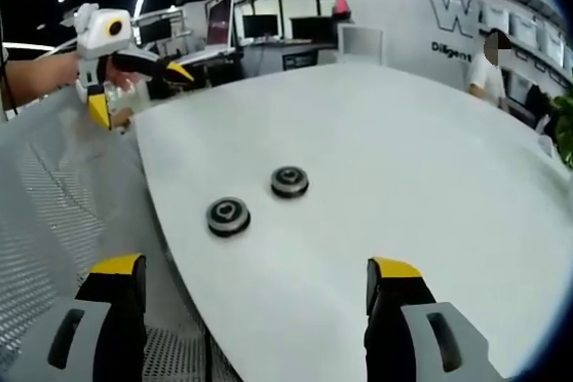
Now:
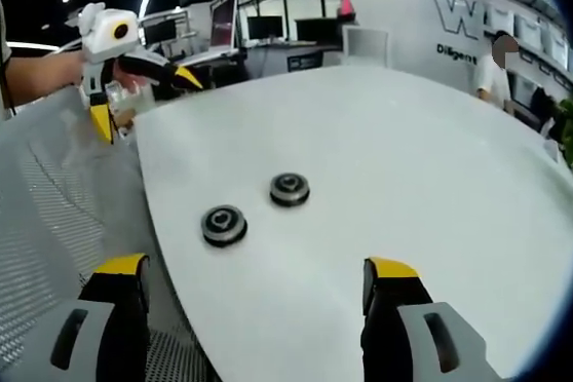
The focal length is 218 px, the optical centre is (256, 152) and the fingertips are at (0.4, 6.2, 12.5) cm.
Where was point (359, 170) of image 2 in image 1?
[355, 165]
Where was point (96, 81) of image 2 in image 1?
[92, 75]
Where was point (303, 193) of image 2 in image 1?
[303, 185]
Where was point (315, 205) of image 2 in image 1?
[314, 198]
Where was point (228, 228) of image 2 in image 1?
[232, 219]
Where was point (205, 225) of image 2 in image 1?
[210, 216]
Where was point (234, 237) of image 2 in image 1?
[238, 227]
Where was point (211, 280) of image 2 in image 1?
[217, 269]
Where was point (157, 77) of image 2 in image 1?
[150, 73]
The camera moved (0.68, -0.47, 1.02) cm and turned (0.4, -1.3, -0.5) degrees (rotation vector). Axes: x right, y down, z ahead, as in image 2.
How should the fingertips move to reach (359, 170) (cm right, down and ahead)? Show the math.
Match in image 1: (355, 165)
Lens distortion: small
Corrected for the turn = (355, 165) rotated by (-0.4, 1.3, 0.5) degrees = (361, 168)
Parallax in x = 361 − 359 = 2 px, too small to triangulate
Estimated depth ≈ 26.6 cm
Right of the camera ≈ 13.8 cm
Down from the camera ≈ 2.5 cm
From the fingertips = (right, down, depth) − fingertips = (13.8, 2.5, 26.6) − (0.4, 6.2, 12.5) = (13.4, -3.7, 14.1) cm
Between the fingers? no
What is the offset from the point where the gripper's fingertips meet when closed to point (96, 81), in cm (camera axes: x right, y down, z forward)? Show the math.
Match in image 1: (92, 75)
Lens distortion: too large to triangulate
Estimated depth ≈ 20.9 cm
Right of the camera ≈ -20.2 cm
Down from the camera ≈ -9.0 cm
From the fingertips = (right, down, depth) − fingertips = (-20.2, -9.0, 20.9) − (0.4, 6.2, 12.5) = (-20.6, -15.2, 8.4) cm
Between the fingers? no
